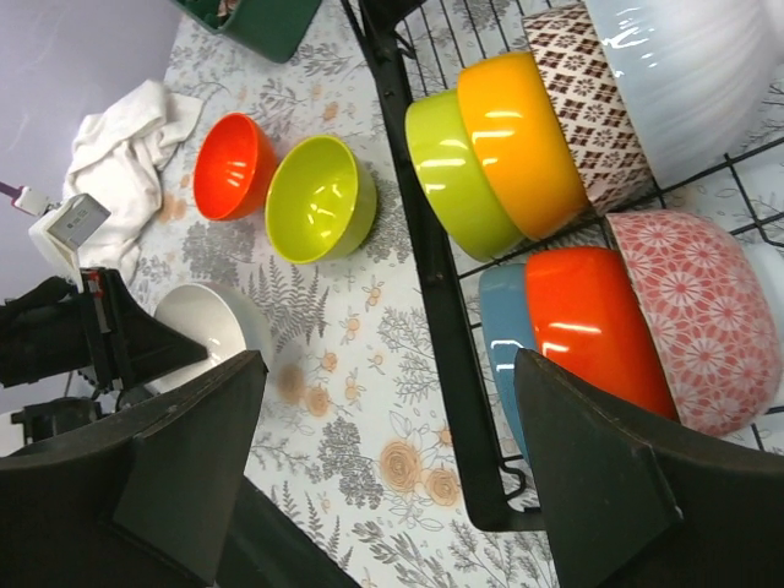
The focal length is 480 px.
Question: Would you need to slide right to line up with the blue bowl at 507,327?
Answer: yes

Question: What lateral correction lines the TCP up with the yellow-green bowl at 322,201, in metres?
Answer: 0.066 metres left

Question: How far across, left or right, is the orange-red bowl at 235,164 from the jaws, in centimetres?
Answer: 17.0 centimetres left

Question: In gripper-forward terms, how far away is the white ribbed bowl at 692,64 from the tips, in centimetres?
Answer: 11.4 centimetres

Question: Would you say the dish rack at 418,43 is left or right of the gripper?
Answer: right

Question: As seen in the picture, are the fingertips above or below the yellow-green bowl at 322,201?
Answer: below

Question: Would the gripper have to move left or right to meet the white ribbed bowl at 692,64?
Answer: right

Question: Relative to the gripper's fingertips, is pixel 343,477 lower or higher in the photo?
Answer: lower

